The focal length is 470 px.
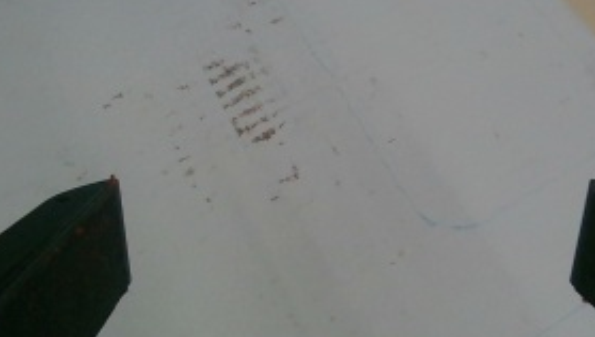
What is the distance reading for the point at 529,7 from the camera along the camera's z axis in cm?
36.2

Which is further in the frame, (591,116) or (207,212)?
(591,116)

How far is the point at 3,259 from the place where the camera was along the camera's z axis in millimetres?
65

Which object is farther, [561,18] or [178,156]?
[561,18]

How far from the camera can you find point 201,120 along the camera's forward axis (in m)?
0.31

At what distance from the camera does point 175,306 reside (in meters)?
0.27

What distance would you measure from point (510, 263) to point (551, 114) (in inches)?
4.60

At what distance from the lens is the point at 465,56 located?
0.34 metres

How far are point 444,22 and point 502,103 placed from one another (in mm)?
77

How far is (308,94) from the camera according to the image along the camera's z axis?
12.78 inches

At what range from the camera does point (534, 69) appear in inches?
13.42

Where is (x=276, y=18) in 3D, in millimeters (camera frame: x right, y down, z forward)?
(-16, -113, 348)

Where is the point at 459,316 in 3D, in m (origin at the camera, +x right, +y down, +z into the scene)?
(0.097, 0.088, 0.274)

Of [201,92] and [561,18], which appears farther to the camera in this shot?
[561,18]

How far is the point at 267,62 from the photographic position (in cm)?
33.3

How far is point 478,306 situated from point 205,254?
6.59 inches

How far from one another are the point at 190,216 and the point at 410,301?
0.471 feet

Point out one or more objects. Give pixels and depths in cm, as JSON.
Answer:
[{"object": "white sheet", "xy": [365, 265], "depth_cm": 28.3}]
